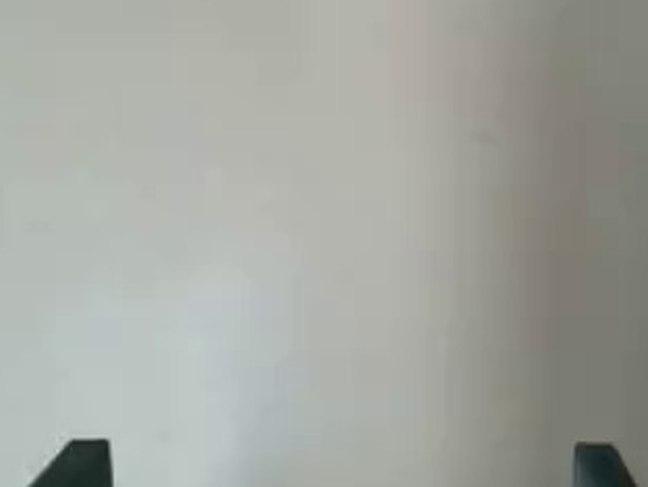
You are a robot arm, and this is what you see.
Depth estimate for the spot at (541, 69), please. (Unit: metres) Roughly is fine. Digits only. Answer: 0.43
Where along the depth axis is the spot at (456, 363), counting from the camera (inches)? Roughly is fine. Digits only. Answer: 18
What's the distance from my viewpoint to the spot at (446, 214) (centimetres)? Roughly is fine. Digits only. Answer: 44
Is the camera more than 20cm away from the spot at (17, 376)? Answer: yes
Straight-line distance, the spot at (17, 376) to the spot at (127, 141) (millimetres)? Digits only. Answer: 153
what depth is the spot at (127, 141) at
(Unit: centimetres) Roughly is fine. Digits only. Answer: 47
